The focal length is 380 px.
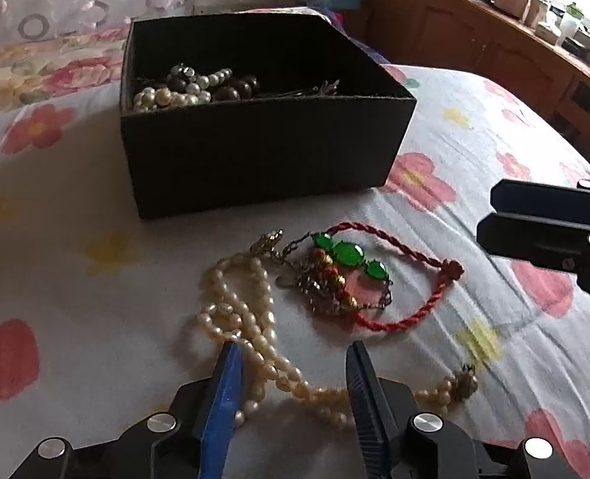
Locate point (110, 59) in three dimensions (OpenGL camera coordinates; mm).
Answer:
(-501, 499, -852)

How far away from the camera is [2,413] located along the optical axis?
9.5 cm

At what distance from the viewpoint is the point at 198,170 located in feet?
0.495

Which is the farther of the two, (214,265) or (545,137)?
(545,137)

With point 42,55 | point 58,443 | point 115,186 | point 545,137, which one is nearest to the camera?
point 58,443

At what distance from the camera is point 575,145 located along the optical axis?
981 mm

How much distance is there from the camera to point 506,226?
0.424 ft

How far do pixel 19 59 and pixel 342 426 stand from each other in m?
1.234

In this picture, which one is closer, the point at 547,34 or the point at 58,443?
the point at 58,443

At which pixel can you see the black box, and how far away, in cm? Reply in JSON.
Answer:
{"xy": [263, 162], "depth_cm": 15.9}

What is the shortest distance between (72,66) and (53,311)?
3.252ft

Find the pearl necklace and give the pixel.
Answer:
(248, 325)

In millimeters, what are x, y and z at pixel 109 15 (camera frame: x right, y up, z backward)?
(-917, 1130, -1458)

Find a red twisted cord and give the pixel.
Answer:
(393, 295)

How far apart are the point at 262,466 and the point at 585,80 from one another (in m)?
1.367

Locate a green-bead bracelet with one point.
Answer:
(348,255)

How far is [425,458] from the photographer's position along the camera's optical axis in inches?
2.60

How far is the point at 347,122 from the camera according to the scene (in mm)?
156

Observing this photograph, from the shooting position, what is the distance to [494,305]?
6.36 inches

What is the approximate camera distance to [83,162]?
184mm

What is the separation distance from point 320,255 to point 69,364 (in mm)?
110

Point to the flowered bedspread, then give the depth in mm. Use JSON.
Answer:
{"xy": [64, 234], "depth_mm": 151}
